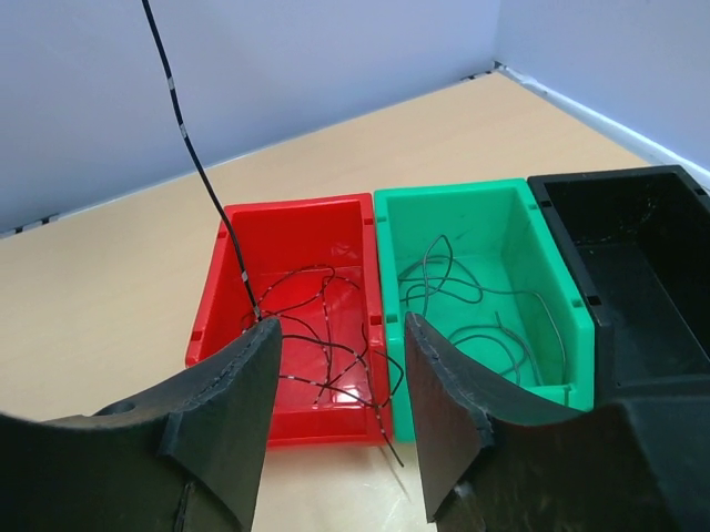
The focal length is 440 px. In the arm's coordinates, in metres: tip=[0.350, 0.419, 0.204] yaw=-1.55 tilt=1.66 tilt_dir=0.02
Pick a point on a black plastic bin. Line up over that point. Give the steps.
Black plastic bin: pixel (629, 229)
Where the gripper would land: (369, 499)
Gap right in the image ≈ 0.232 m
Gap up in the image ≈ 0.198 m
Image right, in the arm's axes = (cos(yaw), sin(yaw)) = (cos(-1.55), sin(-1.55)) = (0.021, -1.000)
Image up, in the arm's axes = (-sin(yaw), cos(yaw)) = (1.000, 0.021)
Move = gap right * image right + gap up * image up = 0.232 * (0.021, -1.000) + 0.198 * (1.000, 0.021) = (0.203, -0.228) m
New position = tip + move = (0.350, 0.419) + (0.203, -0.228) = (0.553, 0.191) m
Length of the move = sqrt(0.203^2 + (-0.228)^2) = 0.305 m
Already lined up (within 0.02 m)? 0.305 >= 0.02, so no
